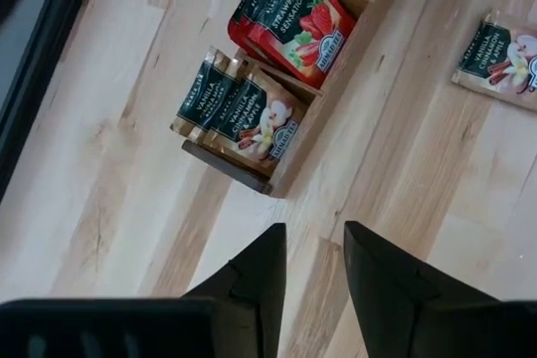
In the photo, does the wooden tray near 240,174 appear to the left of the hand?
yes
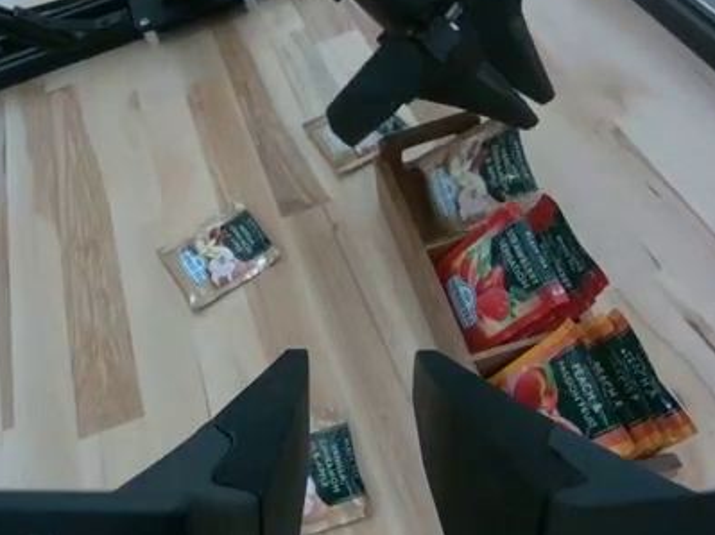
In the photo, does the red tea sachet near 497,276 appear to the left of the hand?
no
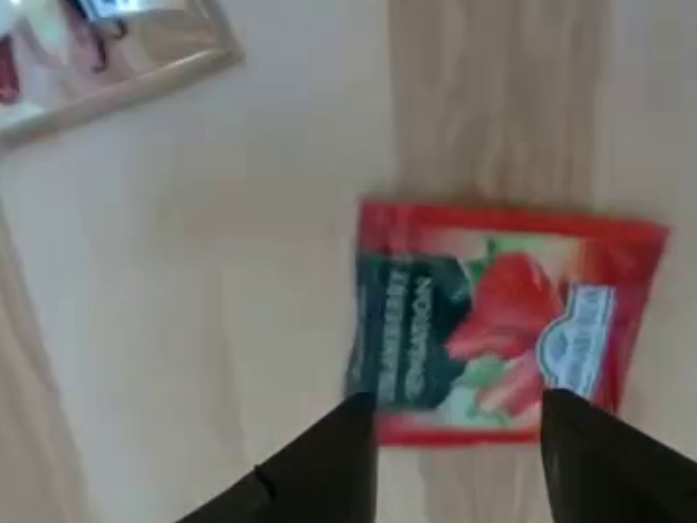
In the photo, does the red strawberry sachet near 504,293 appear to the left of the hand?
no
